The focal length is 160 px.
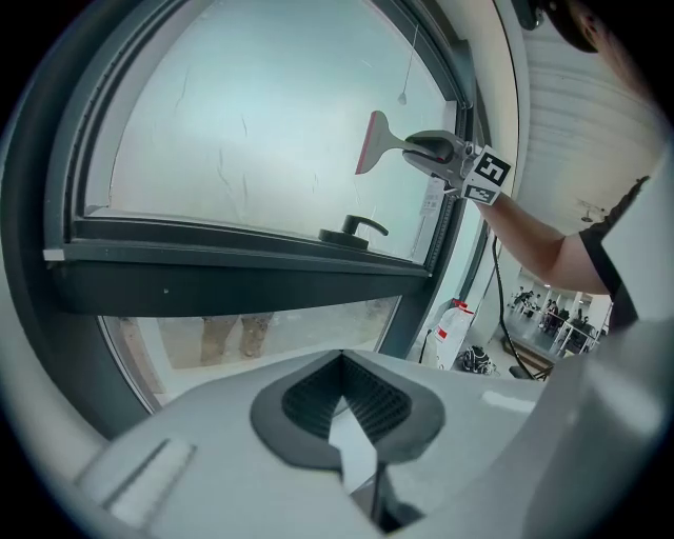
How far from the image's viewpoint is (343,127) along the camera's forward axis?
24.1 cm

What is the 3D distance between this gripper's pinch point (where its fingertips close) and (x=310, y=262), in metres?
0.136

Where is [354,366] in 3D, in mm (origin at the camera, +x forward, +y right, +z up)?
(91, 10, -61)

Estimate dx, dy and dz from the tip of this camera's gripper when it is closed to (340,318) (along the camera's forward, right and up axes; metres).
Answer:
(0.360, -0.001, -0.092)

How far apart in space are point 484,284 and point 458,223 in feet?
8.997

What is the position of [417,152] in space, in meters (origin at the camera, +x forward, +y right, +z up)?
(0.241, 0.149, 0.224)

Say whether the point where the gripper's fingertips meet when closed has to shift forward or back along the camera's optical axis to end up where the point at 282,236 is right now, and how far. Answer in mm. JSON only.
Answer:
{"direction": "forward", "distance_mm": 97}

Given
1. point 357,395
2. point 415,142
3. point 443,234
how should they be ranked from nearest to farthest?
point 357,395, point 415,142, point 443,234

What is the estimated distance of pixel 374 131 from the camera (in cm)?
25.4

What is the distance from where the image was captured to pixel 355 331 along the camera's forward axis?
55.9cm

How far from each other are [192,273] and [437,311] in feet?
6.070

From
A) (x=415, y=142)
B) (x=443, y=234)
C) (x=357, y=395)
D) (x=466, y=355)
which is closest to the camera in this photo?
(x=357, y=395)

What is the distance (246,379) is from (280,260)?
0.147m

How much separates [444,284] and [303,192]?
1.319 m

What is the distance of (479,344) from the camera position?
199.6 centimetres

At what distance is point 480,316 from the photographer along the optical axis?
6.982 ft

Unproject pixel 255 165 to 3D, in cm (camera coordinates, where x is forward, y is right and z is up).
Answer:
(18.7, -11.8, 14.9)

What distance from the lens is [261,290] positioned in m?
0.193

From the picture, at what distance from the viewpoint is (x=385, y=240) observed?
1.427 feet

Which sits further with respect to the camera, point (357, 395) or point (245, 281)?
point (245, 281)

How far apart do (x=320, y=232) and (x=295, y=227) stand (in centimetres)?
4.4

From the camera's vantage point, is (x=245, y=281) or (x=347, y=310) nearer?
(x=245, y=281)

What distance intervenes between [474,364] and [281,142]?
103.74 inches

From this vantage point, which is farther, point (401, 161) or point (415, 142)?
point (401, 161)

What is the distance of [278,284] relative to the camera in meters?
0.206

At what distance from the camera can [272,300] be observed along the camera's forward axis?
20.8 cm

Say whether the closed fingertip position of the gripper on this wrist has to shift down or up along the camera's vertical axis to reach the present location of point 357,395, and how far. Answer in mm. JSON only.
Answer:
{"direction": "down", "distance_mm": 27}
